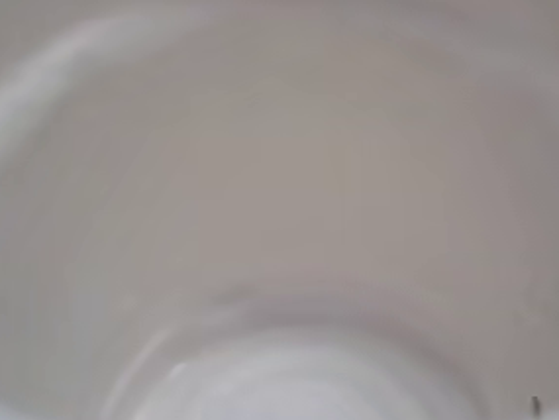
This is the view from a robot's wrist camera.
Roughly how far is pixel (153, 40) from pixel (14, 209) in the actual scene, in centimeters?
Approximately 2.5cm.
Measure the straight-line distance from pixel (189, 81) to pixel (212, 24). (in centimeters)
Approximately 0.8cm.
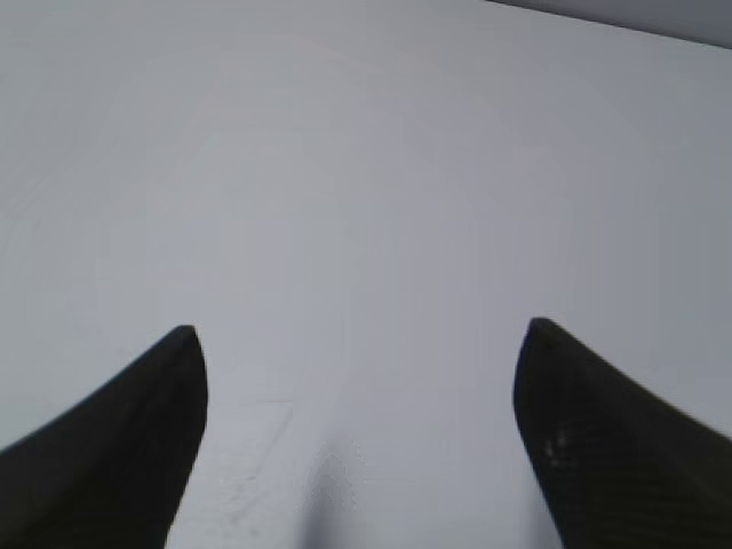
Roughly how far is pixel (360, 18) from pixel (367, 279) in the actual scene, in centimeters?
Approximately 15.1cm.
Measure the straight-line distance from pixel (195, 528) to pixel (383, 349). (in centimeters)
Approximately 7.9cm.
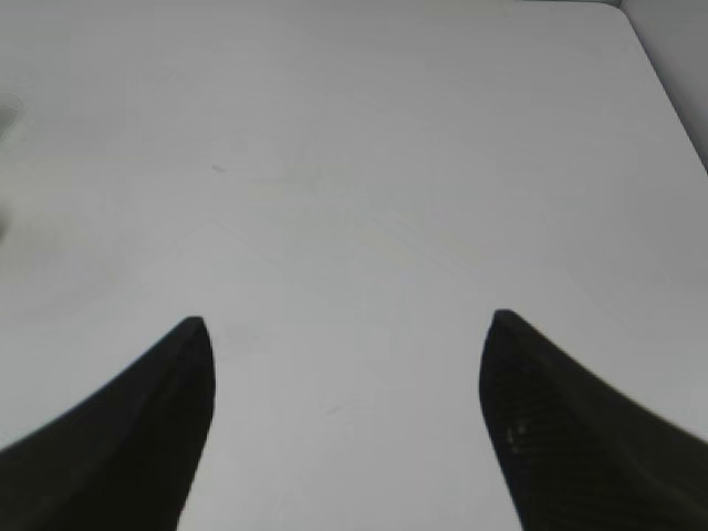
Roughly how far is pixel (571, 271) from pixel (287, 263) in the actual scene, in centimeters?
Approximately 20.0cm.
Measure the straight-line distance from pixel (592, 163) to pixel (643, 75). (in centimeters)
Approximately 13.6cm.
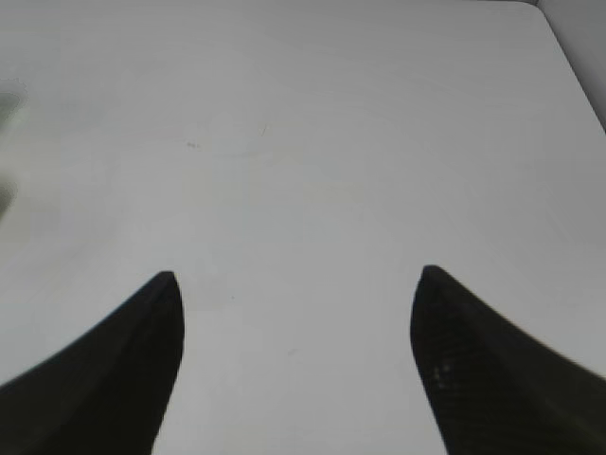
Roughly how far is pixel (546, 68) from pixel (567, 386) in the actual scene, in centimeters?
Approximately 51.6cm.
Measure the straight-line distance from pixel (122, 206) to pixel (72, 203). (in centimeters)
Approximately 4.5cm.
